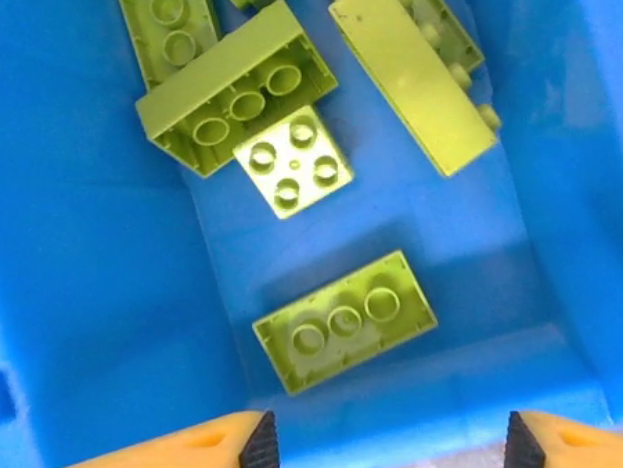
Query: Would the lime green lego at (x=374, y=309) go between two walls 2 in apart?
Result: Yes.
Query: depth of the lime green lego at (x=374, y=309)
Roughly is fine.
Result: 20 cm.
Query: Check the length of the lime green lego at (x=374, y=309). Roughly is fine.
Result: 6 cm.
